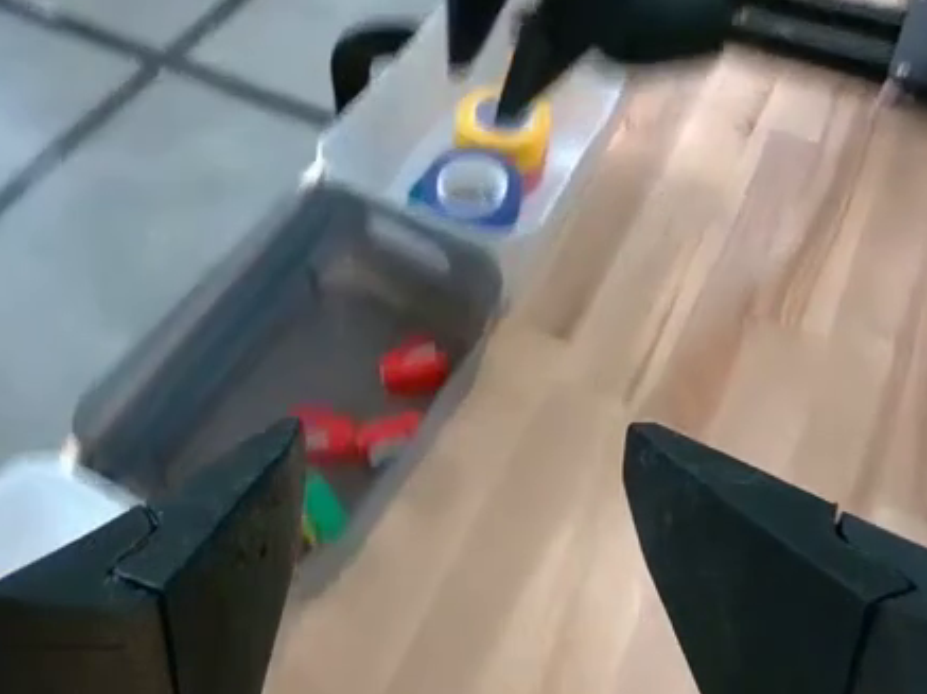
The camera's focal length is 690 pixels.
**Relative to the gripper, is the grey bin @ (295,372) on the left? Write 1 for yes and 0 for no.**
1

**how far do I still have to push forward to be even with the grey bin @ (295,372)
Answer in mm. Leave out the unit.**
300

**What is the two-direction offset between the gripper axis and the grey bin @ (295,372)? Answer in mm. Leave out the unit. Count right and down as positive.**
[-80, 106]

